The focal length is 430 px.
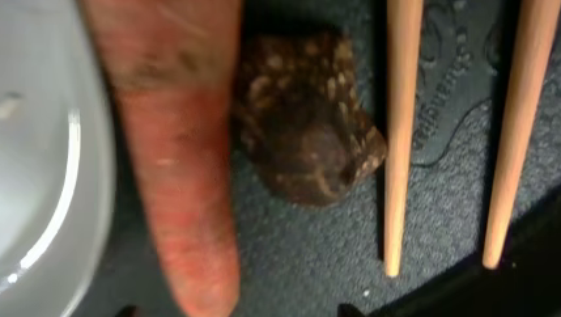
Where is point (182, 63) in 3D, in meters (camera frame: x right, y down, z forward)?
(-0.018, -0.017, 0.077)

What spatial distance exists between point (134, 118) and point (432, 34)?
71 millimetres

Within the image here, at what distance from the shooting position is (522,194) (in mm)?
128

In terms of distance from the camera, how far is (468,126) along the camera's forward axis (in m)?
0.116

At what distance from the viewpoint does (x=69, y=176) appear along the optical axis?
0.348ft

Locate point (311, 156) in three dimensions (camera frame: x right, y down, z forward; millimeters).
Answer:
(6, 0, 89)

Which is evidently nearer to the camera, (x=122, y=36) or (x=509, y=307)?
(x=122, y=36)

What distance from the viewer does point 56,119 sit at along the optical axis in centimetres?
9.9

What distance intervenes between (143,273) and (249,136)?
0.066m

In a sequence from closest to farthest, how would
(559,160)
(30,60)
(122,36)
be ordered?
(122,36) < (30,60) < (559,160)

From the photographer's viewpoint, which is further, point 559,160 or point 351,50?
point 559,160

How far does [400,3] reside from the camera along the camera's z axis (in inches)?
3.88

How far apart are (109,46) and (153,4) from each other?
0.45 inches

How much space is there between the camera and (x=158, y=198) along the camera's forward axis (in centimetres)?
9.4

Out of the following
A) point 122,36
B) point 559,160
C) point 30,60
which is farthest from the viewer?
point 559,160

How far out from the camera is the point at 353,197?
0.406 ft

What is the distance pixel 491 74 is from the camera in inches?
4.35

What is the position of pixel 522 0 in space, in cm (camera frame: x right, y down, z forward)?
(5.4, -3.5, 10.2)

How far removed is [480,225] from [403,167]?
3.6cm

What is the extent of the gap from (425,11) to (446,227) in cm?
6.4

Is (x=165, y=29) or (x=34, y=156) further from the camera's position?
(x=34, y=156)

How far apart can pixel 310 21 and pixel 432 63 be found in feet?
0.105

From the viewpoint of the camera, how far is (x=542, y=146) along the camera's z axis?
12.1 centimetres
